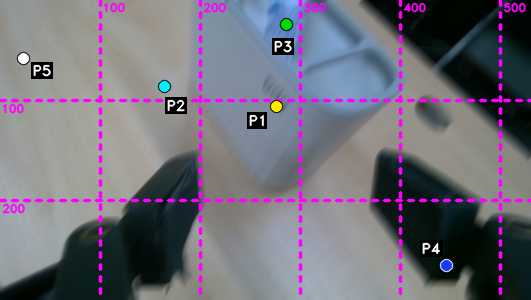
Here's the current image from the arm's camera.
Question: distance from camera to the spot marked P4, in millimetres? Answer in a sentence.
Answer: The depth is 68 mm.

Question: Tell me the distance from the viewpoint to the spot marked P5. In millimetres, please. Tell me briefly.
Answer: Looks like 224 mm.

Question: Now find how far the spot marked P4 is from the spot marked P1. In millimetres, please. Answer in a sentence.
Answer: I get 111 mm.

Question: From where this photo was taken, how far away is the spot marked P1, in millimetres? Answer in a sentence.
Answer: It's roughly 156 mm from the lens.

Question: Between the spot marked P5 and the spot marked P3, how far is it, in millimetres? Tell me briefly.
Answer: Looks like 220 mm.

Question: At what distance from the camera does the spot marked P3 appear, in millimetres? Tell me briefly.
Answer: Around 175 mm.

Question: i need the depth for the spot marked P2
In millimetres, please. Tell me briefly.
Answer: Close to 250 mm.

